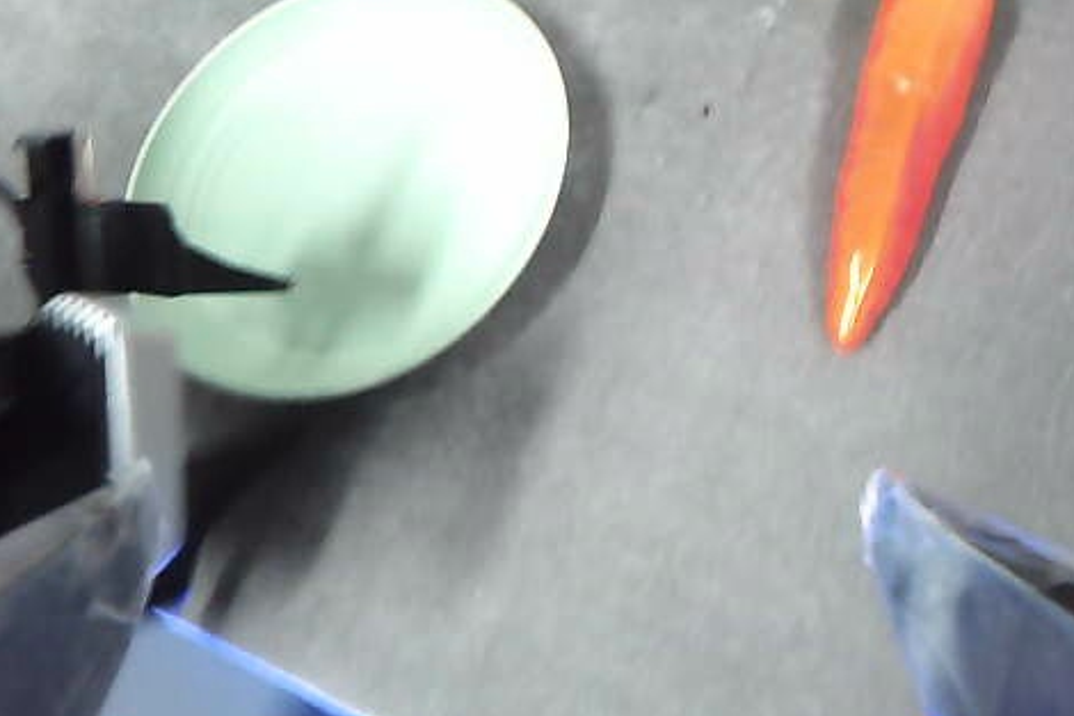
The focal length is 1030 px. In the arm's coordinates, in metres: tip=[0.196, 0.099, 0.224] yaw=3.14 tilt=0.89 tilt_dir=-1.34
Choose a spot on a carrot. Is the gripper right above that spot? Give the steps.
Carrot: pixel (908, 124)
Going straight down, the gripper lands at: (706, 709)
Gap right in the picture ≈ 0.086 m
Gap up in the picture ≈ 0.178 m
Picture right, in the arm's axes = (cos(yaw), sin(yaw)) = (cos(3.14), sin(3.14)) = (-1.000, 0.002)
Picture up, in the arm's axes = (-sin(yaw), cos(yaw)) = (-0.002, -1.000)
Move = gap right × picture right + gap up × picture up = 0.086 × (-1.000, 0.002) + 0.178 × (-0.002, -1.000) = (-0.086, -0.178) m
New position = tip + move = (0.196, 0.099) + (-0.086, -0.178) = (0.110, -0.079) m
Length of the move = √((-0.086)² + (-0.178)²) = 0.198 m
Lined up (within 0.02 m)? 0.198 ≥ 0.02, so no
